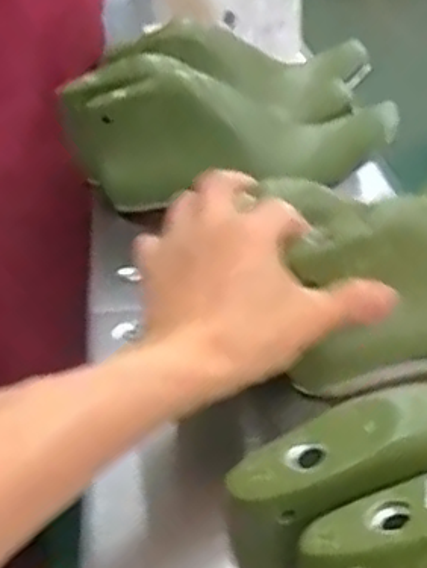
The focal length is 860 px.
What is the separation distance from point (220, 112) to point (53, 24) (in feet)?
1.504

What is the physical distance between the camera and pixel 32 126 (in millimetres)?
1121

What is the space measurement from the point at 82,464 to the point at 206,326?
9.2cm

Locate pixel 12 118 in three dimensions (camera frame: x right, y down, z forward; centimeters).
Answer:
(-23.6, -19.2, 110.1)

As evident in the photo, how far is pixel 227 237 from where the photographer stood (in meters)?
0.437

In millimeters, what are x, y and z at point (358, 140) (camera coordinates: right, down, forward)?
(109, -106, 656)

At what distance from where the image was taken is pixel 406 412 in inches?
12.36

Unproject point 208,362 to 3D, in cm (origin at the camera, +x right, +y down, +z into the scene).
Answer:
(-0.2, 3.6, 39.2)

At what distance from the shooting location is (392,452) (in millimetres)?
306

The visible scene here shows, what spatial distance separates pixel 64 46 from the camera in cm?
108.7

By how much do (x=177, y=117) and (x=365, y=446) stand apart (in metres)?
0.412

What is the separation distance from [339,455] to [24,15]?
0.849 metres

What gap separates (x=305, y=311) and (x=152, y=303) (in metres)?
0.077

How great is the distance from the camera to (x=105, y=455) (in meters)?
0.357

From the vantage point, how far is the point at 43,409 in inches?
12.92

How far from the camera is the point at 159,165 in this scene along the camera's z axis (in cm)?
68.4

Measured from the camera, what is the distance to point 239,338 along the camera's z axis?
1.330 feet

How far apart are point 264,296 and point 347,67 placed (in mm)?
420
